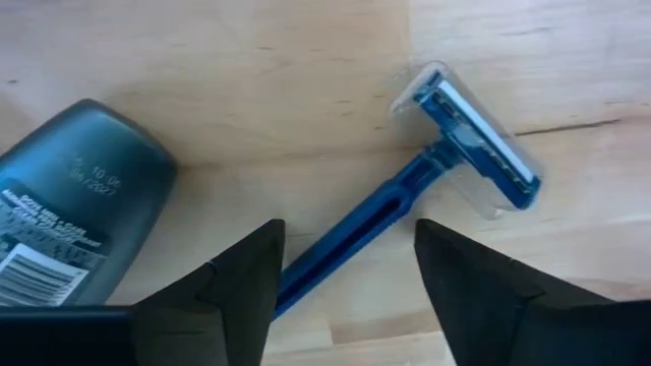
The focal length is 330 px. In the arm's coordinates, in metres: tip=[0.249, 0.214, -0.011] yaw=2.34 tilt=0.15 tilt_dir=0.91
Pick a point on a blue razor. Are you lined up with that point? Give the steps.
Blue razor: at (473, 143)
Going straight down, the gripper lands at: (356, 239)
Offset right in the image ≈ 0.030 m
Offset up in the image ≈ 0.035 m
Image right, in the arm's axes = (cos(yaw), sin(yaw)) = (cos(2.34), sin(2.34)) = (-0.696, 0.718)
Image up, in the arm's axes = (-sin(yaw), cos(yaw)) = (-0.718, -0.696)
Move = offset right · image right + offset up · image up = 0.030 · (-0.696, 0.718) + 0.035 · (-0.718, -0.696) = (-0.046, -0.003) m
New position = tip + move = (0.249, 0.214) + (-0.046, -0.003) = (0.203, 0.211) m
Distance to move = √((-0.046)² + (-0.003)²) = 0.046 m
Lined up (within 0.02 m)? 0.046 ≥ 0.02, so no
